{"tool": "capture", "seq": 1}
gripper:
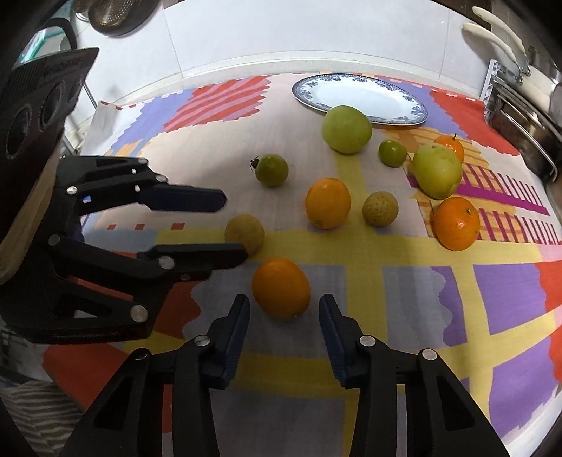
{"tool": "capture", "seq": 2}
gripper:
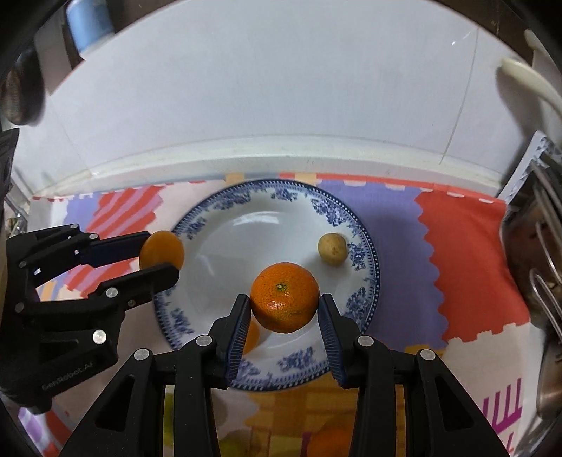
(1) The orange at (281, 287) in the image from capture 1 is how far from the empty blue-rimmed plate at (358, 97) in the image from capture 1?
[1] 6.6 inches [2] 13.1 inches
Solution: [2]
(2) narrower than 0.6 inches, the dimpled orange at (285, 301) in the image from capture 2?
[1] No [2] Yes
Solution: [1]
